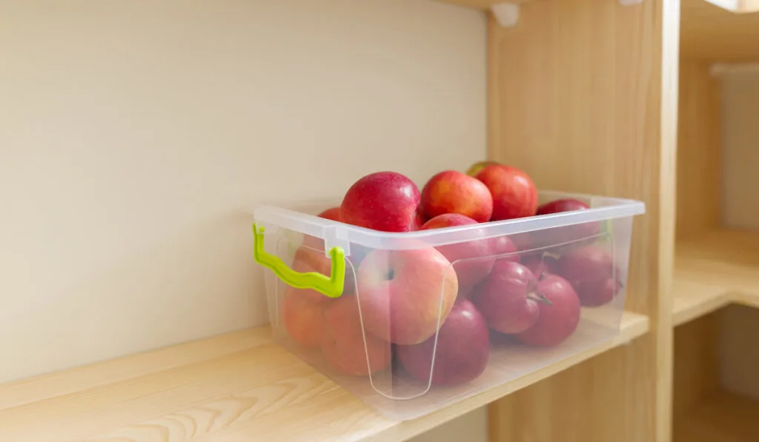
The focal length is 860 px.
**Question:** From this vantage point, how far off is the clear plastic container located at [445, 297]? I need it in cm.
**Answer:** 68.6 cm

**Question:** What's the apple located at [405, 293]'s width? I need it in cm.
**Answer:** 8.0 cm

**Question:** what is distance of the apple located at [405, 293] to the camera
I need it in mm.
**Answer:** 673 mm

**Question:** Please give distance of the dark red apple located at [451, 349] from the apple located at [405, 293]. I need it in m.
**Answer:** 0.064 m

